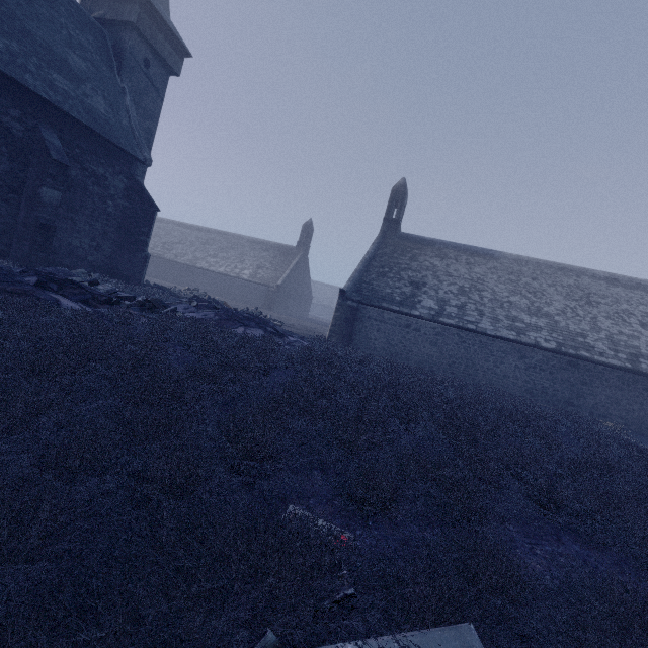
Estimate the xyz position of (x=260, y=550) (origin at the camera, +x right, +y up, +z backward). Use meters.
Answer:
(-0.35, -1.24, -1.77)

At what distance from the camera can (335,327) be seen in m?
19.3

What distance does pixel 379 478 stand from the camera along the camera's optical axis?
3.30 meters

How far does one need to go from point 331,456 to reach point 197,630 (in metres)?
2.46

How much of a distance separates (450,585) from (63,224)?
18.9 meters

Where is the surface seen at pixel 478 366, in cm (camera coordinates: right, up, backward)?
(838, -228, -1759)

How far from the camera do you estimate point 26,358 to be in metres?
3.82

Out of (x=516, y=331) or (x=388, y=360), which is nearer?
(x=388, y=360)

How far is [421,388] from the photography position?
847cm

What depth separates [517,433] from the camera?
7.05 m

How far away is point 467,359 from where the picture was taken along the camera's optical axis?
17734 millimetres

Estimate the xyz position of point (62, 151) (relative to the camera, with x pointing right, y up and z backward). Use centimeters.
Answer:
(-1075, 709, -1330)

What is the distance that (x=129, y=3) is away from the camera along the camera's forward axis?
1698cm

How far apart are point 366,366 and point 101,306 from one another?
8524 millimetres

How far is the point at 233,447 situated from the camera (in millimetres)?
3180

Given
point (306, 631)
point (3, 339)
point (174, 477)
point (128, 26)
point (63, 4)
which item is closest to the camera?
point (306, 631)

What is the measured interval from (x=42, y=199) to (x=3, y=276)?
6.54 meters

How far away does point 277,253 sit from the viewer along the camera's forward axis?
42938 mm

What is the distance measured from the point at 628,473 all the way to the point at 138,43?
88.7 ft

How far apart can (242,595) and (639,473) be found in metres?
7.73

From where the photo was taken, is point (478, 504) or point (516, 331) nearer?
point (478, 504)

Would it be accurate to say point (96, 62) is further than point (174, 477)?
Yes

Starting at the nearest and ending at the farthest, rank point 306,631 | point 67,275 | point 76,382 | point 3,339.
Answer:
point 306,631, point 76,382, point 3,339, point 67,275
